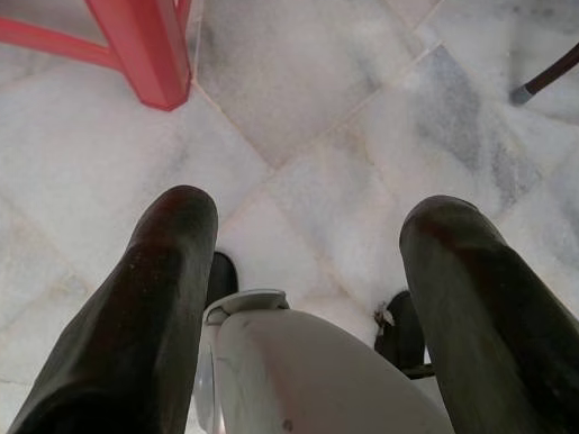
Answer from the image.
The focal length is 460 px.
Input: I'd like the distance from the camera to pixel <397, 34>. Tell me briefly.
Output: Somewhere near 69.3 centimetres.
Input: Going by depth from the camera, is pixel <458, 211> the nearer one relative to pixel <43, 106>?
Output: Yes
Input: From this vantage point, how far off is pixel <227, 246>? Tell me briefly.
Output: Roughly 63.4 centimetres.
